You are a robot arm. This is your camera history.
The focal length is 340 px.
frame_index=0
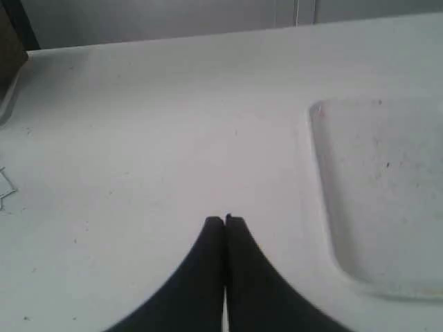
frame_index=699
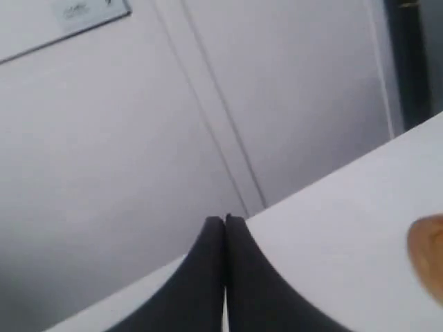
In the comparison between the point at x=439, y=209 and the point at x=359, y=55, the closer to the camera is the point at x=439, y=209.
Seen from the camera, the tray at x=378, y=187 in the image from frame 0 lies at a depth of 335 millimeters.
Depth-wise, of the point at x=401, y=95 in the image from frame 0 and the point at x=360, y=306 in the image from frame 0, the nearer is the point at x=360, y=306 in the image from frame 0.
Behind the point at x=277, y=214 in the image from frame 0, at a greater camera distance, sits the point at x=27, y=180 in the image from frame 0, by 60 millimeters.
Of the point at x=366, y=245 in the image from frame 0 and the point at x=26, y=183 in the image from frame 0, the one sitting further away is the point at x=26, y=183 in the image from frame 0.
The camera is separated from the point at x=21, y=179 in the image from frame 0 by 380 millimeters.
